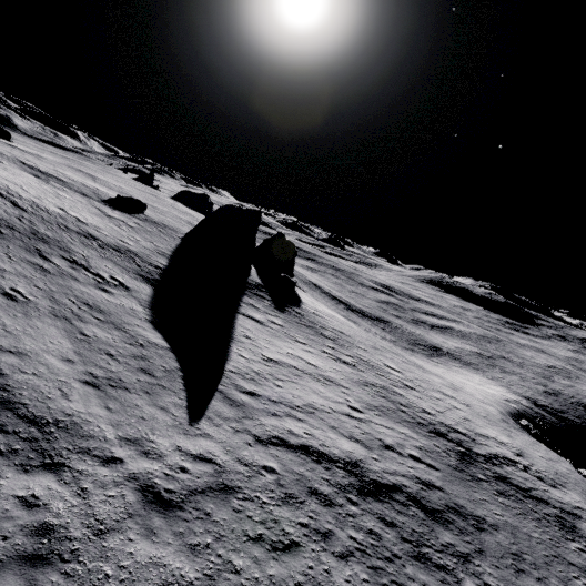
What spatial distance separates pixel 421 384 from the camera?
2659cm

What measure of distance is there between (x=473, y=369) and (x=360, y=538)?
7586 cm

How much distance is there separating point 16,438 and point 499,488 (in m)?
18.4

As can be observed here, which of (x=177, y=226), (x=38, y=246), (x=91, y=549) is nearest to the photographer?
(x=91, y=549)

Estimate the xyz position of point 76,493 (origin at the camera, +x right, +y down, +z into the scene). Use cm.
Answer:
(-459, 426, 709)

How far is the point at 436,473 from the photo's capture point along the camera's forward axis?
14591 millimetres

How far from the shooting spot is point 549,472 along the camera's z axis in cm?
2063

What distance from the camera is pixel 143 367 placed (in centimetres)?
1237

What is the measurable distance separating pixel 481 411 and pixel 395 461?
1681 cm

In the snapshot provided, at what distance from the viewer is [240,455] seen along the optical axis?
34.3 ft

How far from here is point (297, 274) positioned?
7925 cm

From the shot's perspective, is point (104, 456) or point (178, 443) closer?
point (104, 456)

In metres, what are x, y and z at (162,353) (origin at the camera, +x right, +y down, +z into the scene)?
(-5.24, 2.48, 13.92)

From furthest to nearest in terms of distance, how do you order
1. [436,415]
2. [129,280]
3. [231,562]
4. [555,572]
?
[436,415]
[129,280]
[555,572]
[231,562]

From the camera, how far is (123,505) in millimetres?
7319

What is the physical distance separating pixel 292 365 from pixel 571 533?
1390cm

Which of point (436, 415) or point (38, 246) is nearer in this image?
point (38, 246)

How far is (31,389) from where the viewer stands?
9.01 metres

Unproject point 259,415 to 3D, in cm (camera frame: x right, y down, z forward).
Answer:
(-128, 467, 1306)

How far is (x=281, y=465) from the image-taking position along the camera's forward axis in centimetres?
1081

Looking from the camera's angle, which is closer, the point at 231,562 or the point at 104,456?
the point at 231,562

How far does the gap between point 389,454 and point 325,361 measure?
315 inches

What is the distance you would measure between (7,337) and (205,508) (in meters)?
7.80
